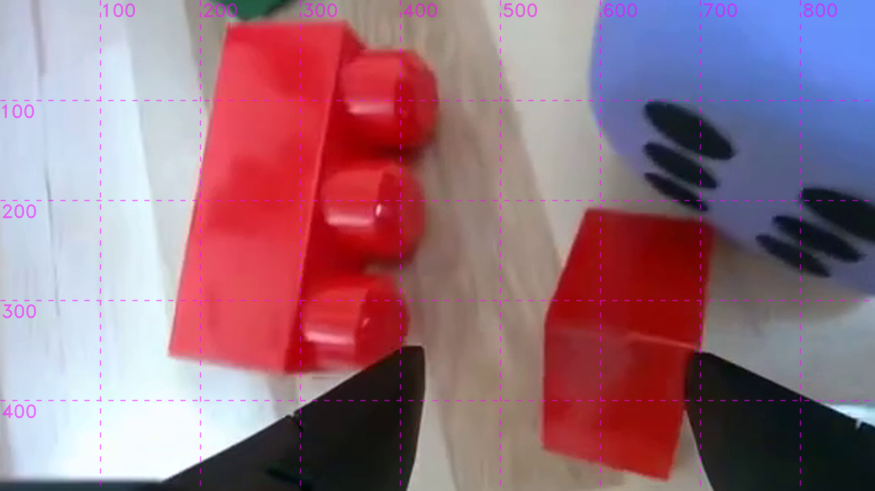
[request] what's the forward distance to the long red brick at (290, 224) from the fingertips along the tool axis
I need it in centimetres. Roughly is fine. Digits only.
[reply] 4
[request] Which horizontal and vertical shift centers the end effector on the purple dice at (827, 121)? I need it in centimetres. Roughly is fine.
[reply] right by 3 / up by 5
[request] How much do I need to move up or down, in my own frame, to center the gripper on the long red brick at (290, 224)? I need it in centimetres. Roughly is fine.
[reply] up by 2
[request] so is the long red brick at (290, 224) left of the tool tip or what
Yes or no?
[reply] yes
